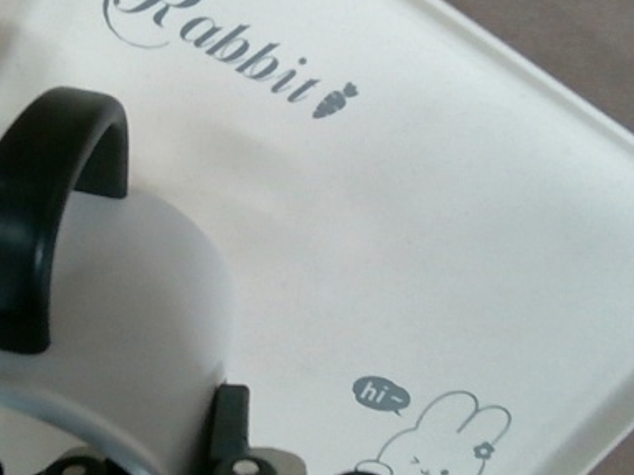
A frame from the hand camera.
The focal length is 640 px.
### Straight-line distance, the surface at (231, 459) to the tray seen at (502, 213)? (Unit: inches)
It may not be in the frame, in which case answer 'None'.
6.4

